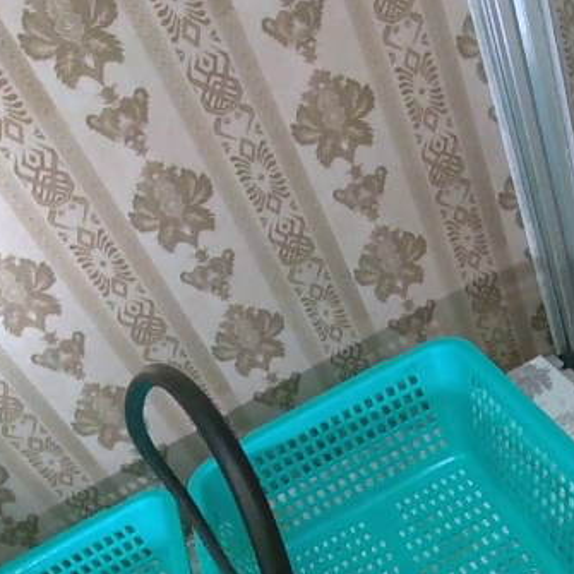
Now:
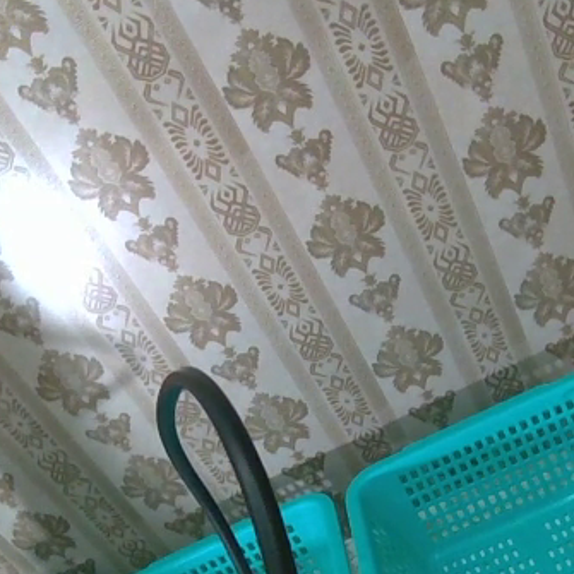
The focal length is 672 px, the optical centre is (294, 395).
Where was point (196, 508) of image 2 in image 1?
[28, 514]
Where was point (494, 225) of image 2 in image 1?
[328, 196]
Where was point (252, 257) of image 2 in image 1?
[68, 231]
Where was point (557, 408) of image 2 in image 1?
[401, 384]
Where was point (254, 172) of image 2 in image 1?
[62, 133]
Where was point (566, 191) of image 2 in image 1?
[398, 160]
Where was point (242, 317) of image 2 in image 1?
[62, 299]
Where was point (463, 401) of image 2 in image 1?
[309, 383]
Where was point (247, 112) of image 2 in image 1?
[49, 64]
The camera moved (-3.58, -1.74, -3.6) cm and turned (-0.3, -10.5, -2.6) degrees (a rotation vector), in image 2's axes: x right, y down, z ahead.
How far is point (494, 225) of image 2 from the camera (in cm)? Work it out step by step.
In image 1: (328, 196)
Lens distortion: small
Without the rotation = (328, 196) rotated by (0.3, 10.5, 2.6) degrees = (464, 191)
Parallax in y = 191 - 225 = -34 px
Pixels from centre = 191 - 395 = -204 px
Depth = (focal length · move down - pixels from centre · move ahead) / parallax = (672 · (-1.74) - (-204) · (-3.6)) / (-34) = (-1169.28 - 734.4) / (-34) = -1903.68 / (-34) = 56.0 cm
